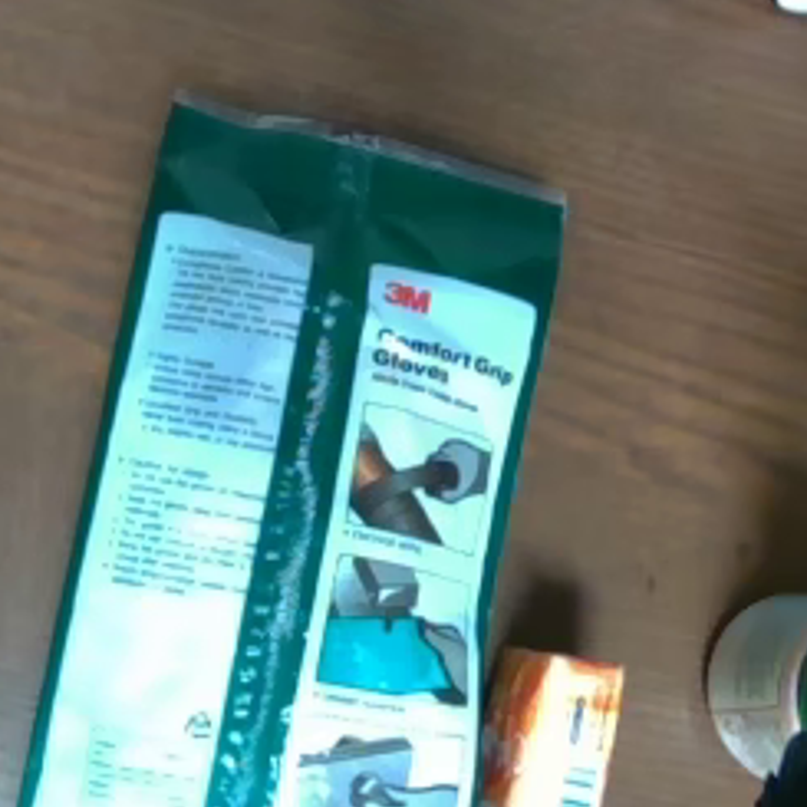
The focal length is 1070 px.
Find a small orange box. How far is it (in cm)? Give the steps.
Position in the image: (551, 719)
Opposite edges: (482, 773), (602, 795)
Size in pixels = √((602 − 482)² + (795 − 773)²) = 122 px
Real size ≈ 3.6 cm
Depth = focal length × real size / size in pixels = 1070 × 3.6 / 122 = 31.6 cm
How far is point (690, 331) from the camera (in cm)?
40.2
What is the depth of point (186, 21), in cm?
39.6
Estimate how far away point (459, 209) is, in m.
0.358
